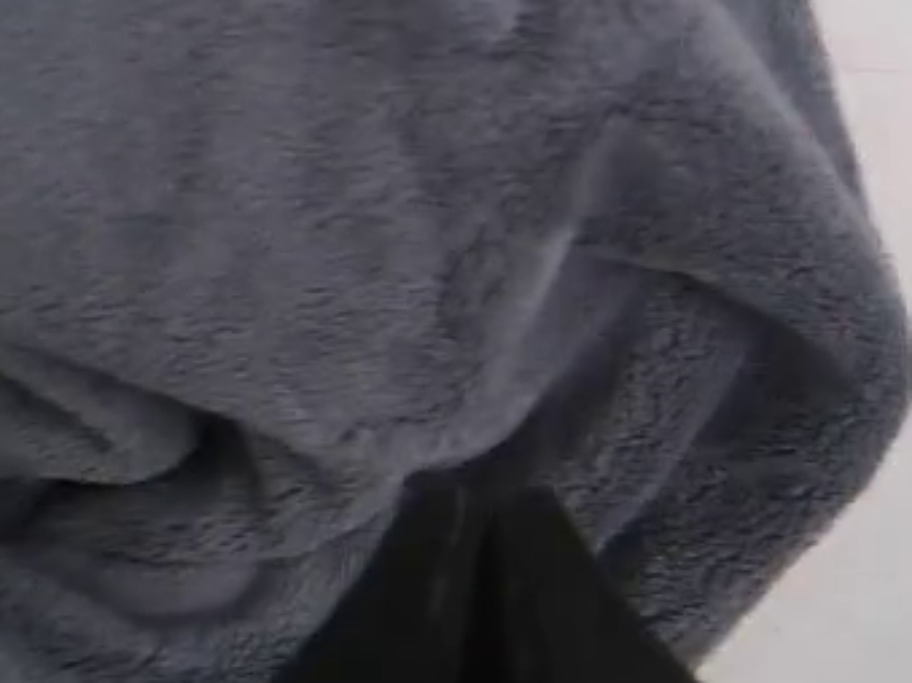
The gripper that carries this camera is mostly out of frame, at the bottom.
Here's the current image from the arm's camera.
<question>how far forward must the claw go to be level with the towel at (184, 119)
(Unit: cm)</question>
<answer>7.9 cm along the approach axis.</answer>
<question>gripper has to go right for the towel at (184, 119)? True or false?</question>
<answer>false</answer>
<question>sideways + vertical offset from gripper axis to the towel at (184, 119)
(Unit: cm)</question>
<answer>Shift 3.9 cm to the left and 3.1 cm up.</answer>
